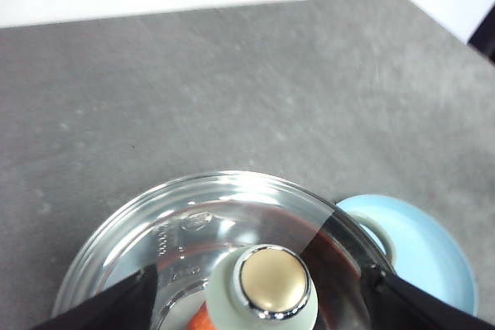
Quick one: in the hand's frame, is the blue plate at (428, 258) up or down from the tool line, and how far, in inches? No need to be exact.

Down by 7 inches

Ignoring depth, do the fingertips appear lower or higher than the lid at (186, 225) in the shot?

Lower

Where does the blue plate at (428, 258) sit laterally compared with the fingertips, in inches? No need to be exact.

Right by 9 inches

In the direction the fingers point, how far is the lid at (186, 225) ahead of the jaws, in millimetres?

174 millimetres

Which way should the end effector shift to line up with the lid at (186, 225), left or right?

Left

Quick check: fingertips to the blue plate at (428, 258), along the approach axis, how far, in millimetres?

315 millimetres

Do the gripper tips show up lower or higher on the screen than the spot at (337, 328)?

Higher

